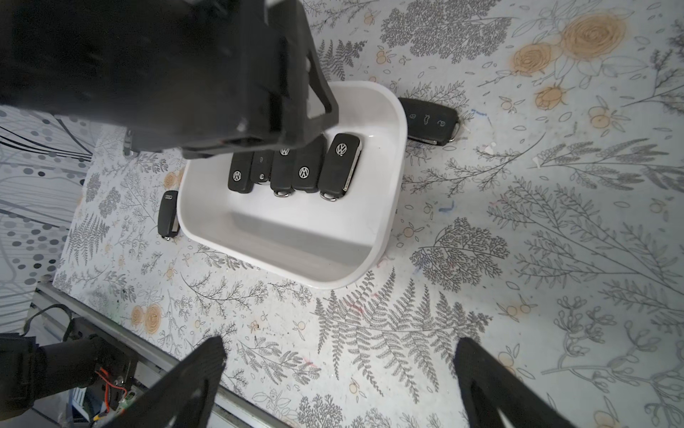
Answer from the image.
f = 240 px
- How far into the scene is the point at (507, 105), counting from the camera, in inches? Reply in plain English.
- In camera coordinates, the point at (507, 105) has a depth of 8.4 inches.
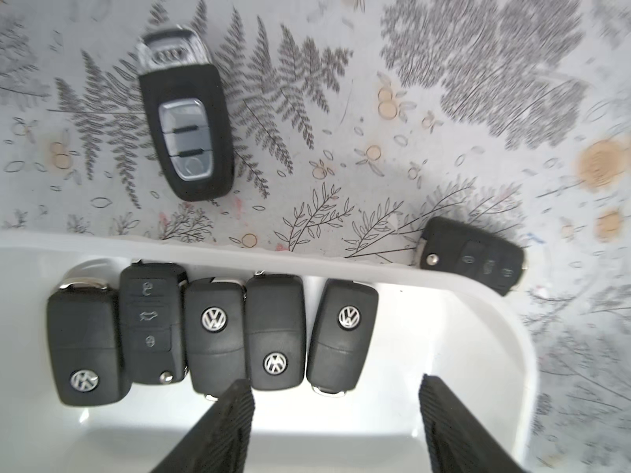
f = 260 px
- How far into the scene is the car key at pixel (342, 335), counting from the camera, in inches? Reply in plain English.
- In camera coordinates, the car key at pixel (342, 335) has a depth of 5.9 inches.
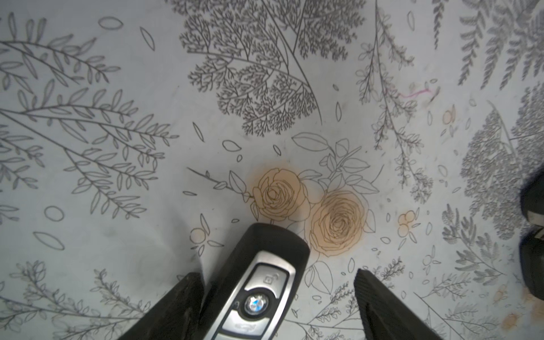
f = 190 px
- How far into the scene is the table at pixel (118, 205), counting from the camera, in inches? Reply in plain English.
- In camera coordinates, the table at pixel (118, 205) has a depth of 3.2 inches.
